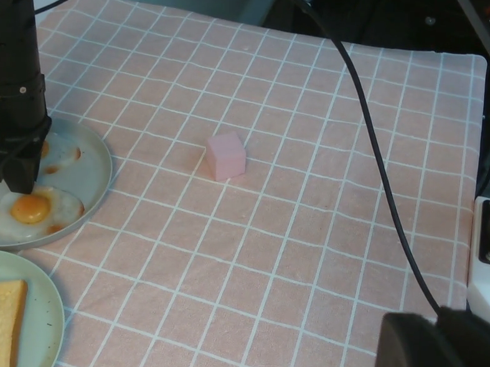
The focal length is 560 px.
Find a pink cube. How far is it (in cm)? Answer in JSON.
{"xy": [226, 154], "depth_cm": 62.0}
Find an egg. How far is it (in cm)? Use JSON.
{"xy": [32, 214], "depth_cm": 59.1}
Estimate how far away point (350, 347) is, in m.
0.51
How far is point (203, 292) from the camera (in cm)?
54.4
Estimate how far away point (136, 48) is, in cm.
82.5
